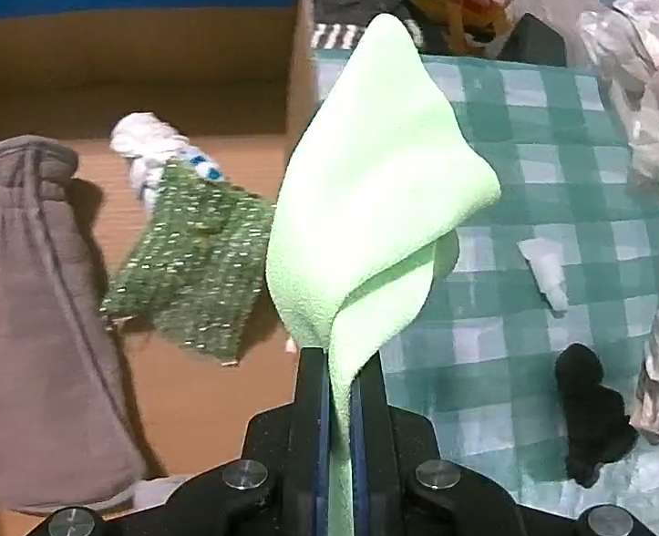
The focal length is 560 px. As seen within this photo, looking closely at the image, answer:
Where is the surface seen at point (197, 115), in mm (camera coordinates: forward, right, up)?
(342, -85, 97)

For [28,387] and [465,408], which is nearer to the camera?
[28,387]

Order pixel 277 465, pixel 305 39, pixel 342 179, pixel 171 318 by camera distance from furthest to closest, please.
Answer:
pixel 171 318
pixel 305 39
pixel 342 179
pixel 277 465

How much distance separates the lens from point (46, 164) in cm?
27.5

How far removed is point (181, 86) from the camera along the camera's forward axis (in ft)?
1.12

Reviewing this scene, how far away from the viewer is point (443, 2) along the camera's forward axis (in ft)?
2.86

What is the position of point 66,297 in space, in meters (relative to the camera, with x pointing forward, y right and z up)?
(0.277, -0.141, -0.018)

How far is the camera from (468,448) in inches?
13.24

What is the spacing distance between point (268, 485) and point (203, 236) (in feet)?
0.70

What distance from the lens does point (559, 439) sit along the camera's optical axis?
1.136 feet

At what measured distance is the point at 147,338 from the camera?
317 millimetres

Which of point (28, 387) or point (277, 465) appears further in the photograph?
point (28, 387)

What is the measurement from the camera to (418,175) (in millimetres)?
133

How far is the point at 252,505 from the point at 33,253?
0.805 feet

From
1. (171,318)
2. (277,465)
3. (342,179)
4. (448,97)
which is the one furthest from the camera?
(448,97)

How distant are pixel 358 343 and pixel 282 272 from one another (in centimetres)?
3.1

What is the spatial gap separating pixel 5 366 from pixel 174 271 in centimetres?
10.8

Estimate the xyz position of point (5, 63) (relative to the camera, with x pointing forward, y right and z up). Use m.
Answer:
(0.289, -0.203, 0.123)

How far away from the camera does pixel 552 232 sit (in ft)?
1.22

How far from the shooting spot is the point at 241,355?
32.3 cm

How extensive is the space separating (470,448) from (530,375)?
6.3cm

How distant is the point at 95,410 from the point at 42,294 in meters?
0.07

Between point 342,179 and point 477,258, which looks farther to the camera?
point 477,258
